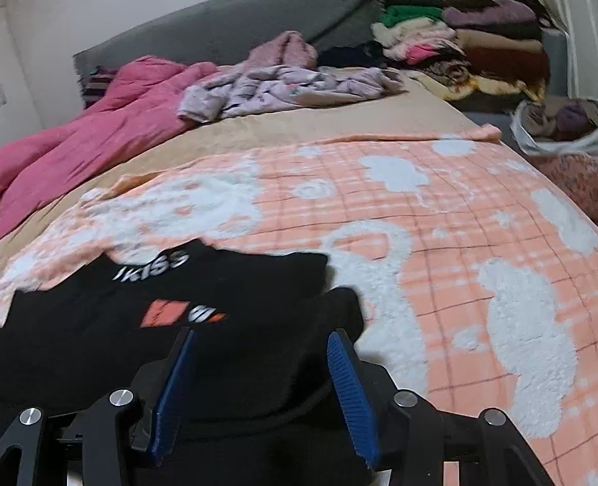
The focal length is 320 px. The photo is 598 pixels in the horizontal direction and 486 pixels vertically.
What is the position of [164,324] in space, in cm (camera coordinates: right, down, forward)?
(-11.7, 7.1, 25.4)

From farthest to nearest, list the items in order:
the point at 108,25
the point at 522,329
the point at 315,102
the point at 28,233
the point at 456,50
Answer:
the point at 108,25 > the point at 456,50 > the point at 315,102 > the point at 28,233 > the point at 522,329

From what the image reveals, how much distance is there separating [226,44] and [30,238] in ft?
5.48

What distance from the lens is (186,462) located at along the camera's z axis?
0.490ft

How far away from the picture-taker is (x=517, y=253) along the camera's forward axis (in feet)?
0.93

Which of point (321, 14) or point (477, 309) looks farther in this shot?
point (321, 14)

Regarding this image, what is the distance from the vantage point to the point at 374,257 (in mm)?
315

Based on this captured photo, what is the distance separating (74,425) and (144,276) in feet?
0.96

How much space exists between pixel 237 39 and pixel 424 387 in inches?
80.64

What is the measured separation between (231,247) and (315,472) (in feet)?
0.89

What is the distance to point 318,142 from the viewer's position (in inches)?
24.60

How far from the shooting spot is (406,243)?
0.33 metres

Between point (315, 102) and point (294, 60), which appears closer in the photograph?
point (315, 102)

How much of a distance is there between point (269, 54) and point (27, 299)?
1.59 meters

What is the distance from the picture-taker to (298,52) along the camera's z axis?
145.7cm

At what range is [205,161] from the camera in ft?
2.05

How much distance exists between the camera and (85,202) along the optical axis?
0.59m

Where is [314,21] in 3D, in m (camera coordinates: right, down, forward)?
(0.133, -1.336, 1.595)

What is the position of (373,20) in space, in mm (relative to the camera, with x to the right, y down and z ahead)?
(496, -1353, 1571)

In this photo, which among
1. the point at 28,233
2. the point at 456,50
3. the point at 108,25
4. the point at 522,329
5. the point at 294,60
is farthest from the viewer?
the point at 108,25

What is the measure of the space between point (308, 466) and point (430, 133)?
61.6 centimetres

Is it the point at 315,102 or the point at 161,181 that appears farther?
the point at 315,102

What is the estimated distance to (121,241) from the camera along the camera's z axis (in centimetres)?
40.5
